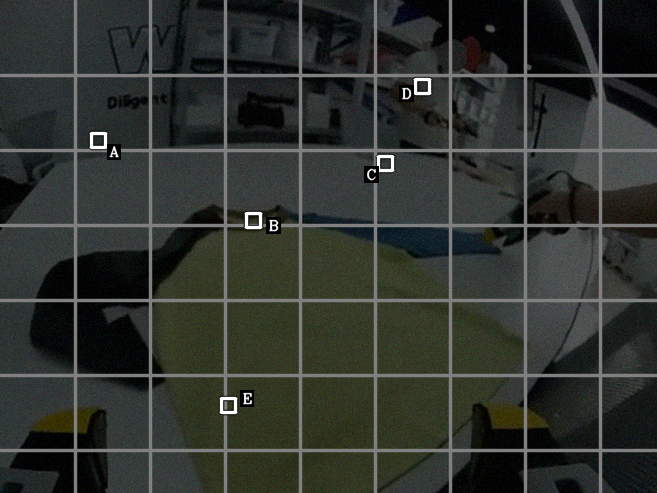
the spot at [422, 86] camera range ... 1.612m
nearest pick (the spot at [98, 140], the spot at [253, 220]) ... the spot at [253, 220]
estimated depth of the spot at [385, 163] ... 1.217m
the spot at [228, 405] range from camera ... 0.196m
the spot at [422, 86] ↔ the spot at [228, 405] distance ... 1.891m
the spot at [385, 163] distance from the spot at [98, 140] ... 2.297m
